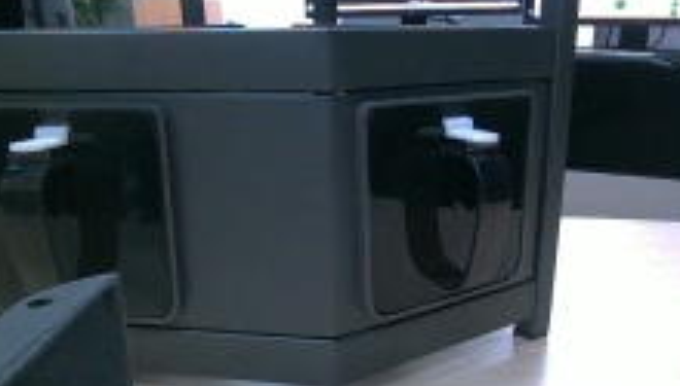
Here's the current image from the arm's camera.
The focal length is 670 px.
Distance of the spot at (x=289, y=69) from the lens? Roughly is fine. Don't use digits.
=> twenty-three centimetres
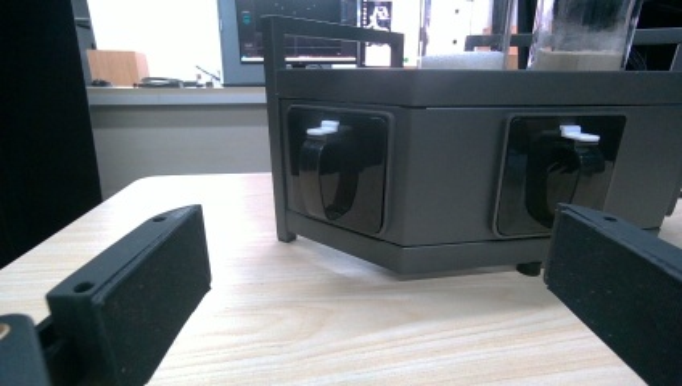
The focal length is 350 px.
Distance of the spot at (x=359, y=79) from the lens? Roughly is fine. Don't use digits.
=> twenty-three centimetres
